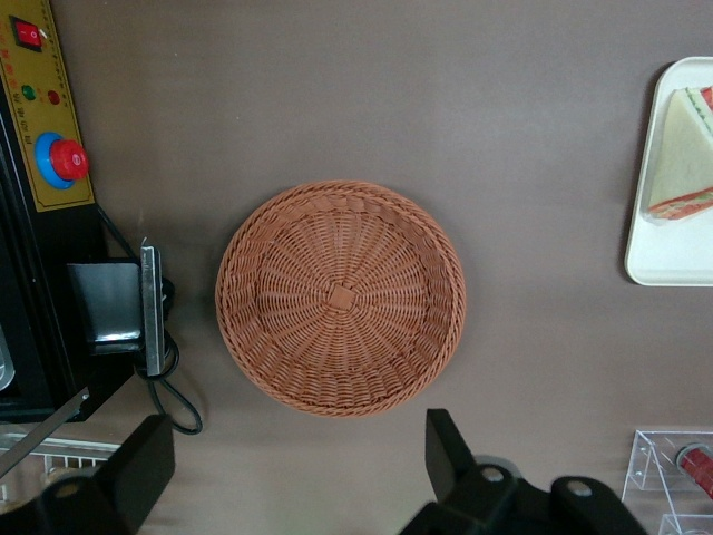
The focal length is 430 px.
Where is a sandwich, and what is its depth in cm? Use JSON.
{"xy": [682, 155], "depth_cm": 49.5}
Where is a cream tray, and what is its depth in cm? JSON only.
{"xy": [667, 260], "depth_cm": 54.1}
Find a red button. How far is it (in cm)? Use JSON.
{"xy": [70, 161], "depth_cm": 44.7}
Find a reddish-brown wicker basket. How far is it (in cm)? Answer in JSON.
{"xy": [340, 298], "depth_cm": 54.4}
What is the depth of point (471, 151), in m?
0.510
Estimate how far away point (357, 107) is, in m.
0.498
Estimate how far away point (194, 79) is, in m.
0.490
